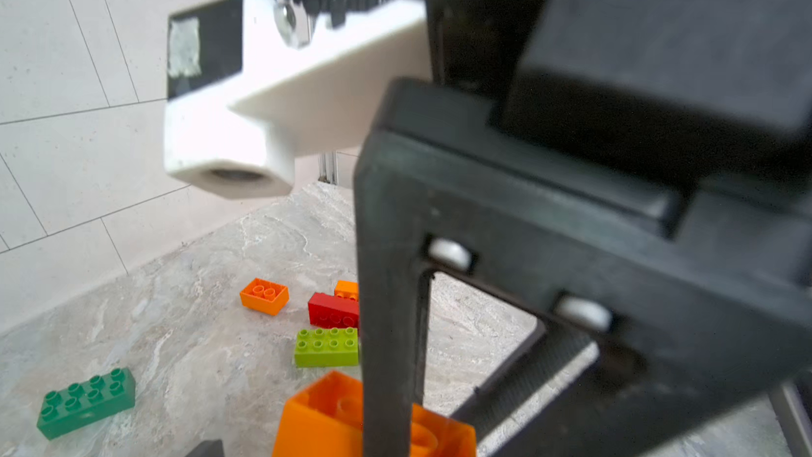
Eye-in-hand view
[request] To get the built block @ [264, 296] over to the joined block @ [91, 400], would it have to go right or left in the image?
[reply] left
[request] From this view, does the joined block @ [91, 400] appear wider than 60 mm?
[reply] no
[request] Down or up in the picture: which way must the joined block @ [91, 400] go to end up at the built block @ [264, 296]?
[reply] up
